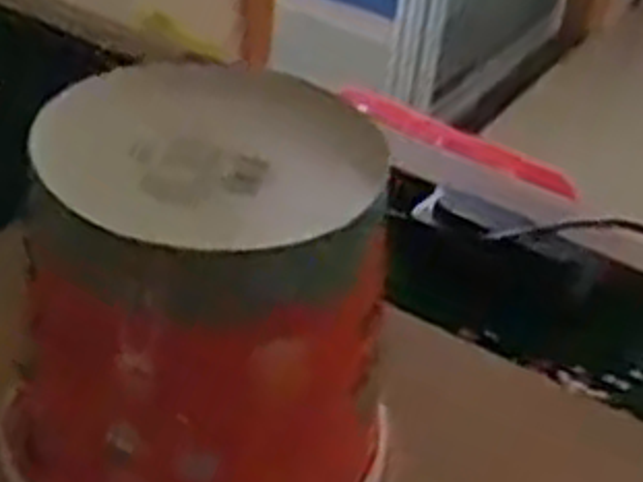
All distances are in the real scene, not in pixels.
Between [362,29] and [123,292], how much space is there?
79.43 inches

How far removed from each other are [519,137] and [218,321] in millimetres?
2184

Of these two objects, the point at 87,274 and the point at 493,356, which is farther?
the point at 493,356

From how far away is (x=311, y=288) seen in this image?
43.2cm

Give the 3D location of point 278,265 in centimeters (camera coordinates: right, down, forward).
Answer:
(-1.4, 0.8, 42.8)

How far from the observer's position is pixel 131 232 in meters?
0.42

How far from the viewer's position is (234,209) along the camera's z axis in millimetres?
451

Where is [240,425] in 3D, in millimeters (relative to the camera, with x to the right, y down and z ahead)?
(-28, 65, 452)

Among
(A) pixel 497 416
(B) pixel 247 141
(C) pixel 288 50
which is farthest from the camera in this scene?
(C) pixel 288 50

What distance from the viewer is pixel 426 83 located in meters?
2.50

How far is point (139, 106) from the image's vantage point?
0.48 meters

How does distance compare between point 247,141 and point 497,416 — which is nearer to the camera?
point 247,141

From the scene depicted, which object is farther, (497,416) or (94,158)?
(497,416)

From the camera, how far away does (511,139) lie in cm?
254.2

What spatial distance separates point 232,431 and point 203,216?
7.7 cm

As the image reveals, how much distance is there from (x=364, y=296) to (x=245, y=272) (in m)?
0.04

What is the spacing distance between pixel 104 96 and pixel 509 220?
0.923 feet

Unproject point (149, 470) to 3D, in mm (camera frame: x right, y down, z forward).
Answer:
(-61, 82, 458)

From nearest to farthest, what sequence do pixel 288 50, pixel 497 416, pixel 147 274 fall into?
pixel 147 274
pixel 497 416
pixel 288 50

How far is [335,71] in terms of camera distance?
8.060ft

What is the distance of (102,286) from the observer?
0.44 m

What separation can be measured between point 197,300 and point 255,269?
0.90 inches

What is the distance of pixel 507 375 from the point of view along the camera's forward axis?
610 mm
